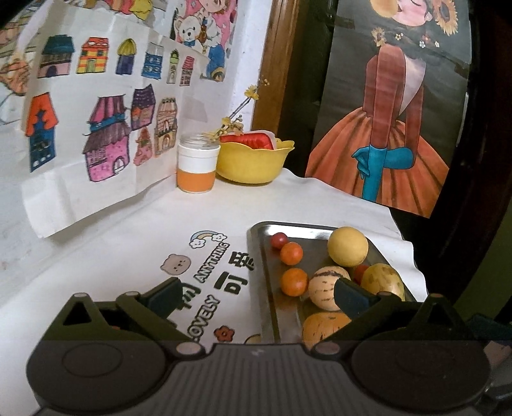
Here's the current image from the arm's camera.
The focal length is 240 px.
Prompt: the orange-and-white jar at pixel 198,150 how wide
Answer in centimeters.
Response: Roughly 7.6 cm.

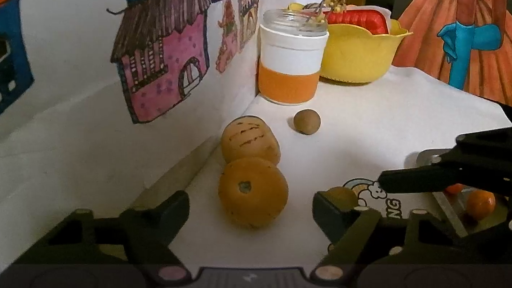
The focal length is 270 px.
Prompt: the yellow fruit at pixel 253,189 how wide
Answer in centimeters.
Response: Roughly 4.6 cm.

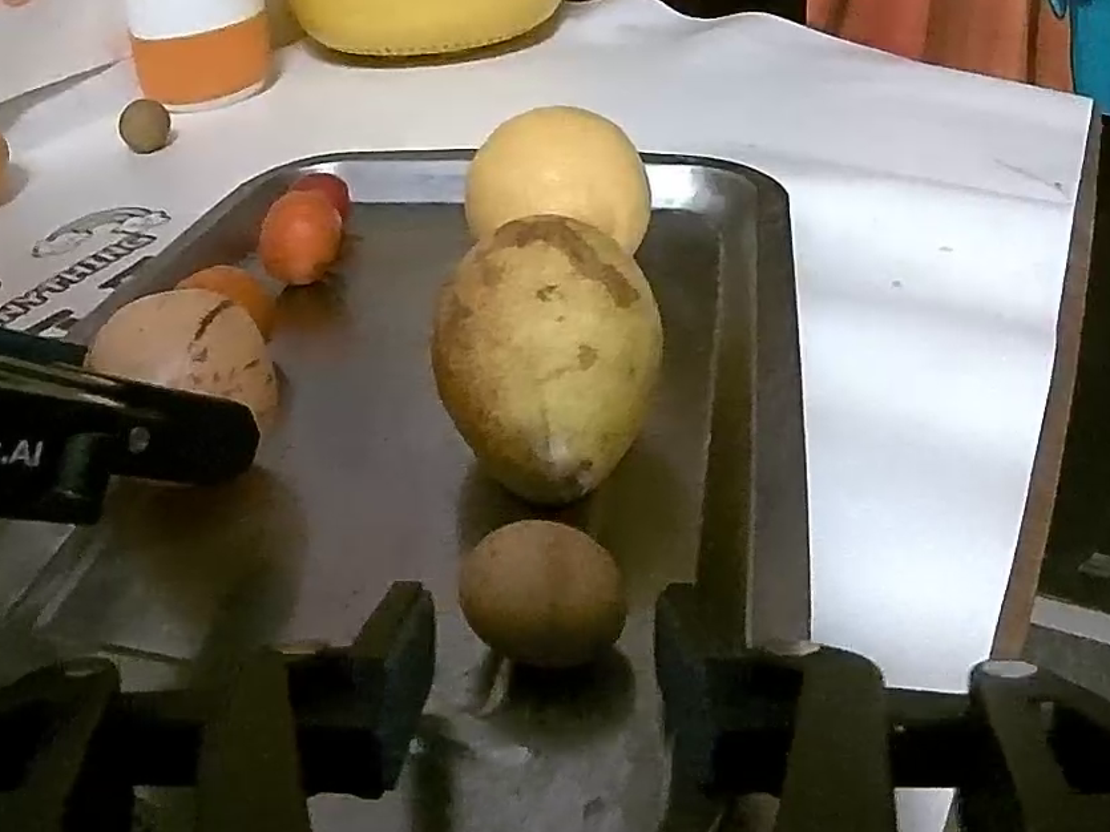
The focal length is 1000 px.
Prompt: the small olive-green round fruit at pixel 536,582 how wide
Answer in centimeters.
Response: Roughly 2.8 cm.

